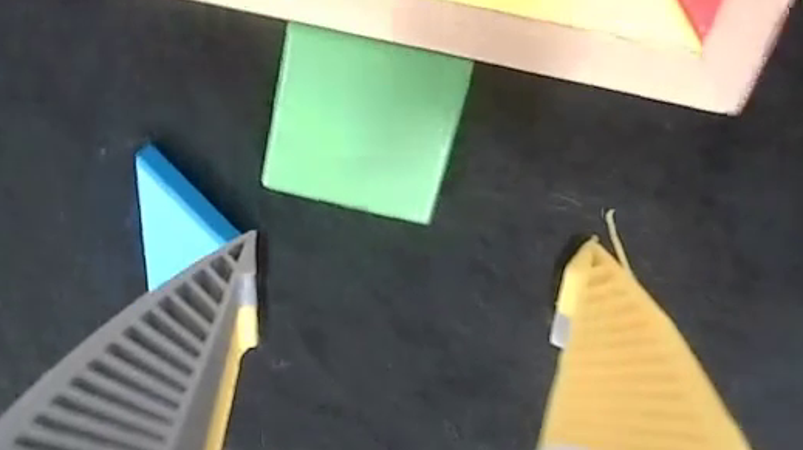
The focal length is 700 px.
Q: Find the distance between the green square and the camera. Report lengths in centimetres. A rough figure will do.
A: 14 cm
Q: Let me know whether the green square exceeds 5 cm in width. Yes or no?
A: no
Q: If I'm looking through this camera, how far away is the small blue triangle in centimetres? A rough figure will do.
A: 16 cm
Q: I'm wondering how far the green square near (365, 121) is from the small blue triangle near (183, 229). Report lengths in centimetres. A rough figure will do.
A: 5 cm
